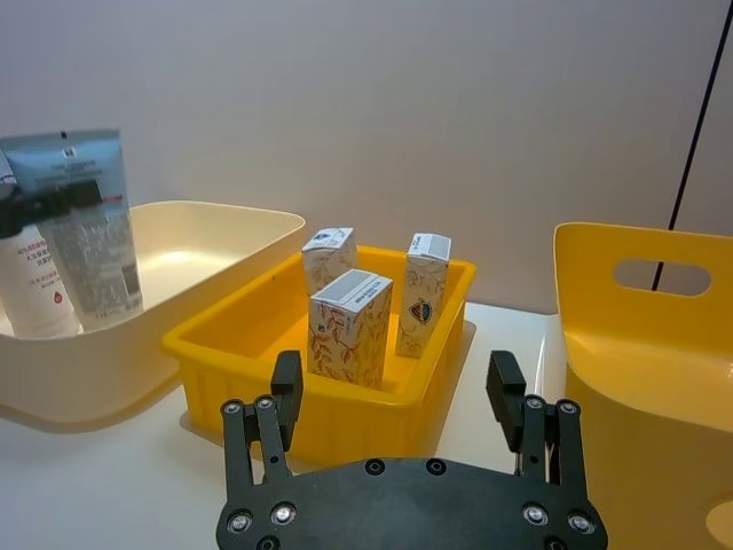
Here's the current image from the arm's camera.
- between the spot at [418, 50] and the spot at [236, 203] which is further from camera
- The spot at [236, 203] is further away.
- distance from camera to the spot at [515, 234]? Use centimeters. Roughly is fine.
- 49 centimeters from the camera.
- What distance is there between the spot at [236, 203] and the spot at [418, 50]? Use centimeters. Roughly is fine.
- 31 centimeters or so.
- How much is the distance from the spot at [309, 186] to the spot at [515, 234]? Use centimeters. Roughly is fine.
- Roughly 25 centimeters in a straight line.
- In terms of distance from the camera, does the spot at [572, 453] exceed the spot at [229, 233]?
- No
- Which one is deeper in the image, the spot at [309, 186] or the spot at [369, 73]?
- Probably the spot at [309, 186].
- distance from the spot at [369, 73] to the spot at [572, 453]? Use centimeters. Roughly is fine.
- About 45 centimeters, straight-line.
